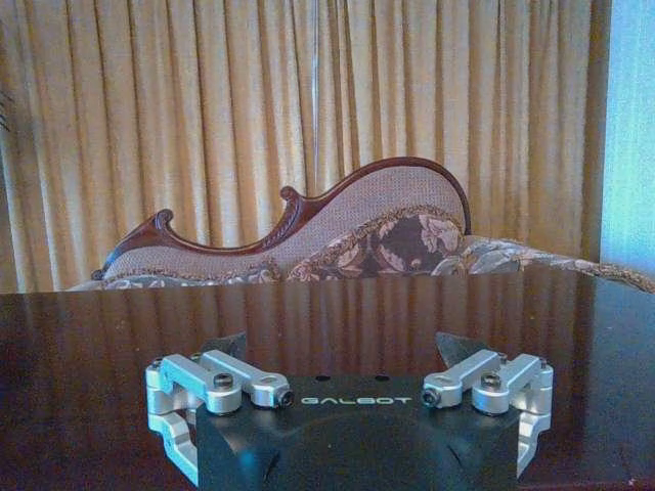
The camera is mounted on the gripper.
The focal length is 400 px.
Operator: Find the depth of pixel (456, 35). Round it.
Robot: Around 87 in.
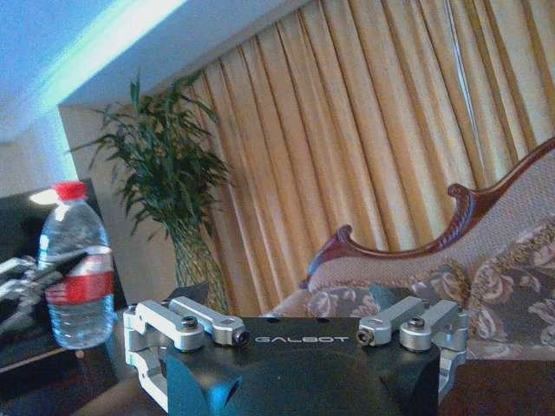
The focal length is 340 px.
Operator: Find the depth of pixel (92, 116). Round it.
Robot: Around 107 in.
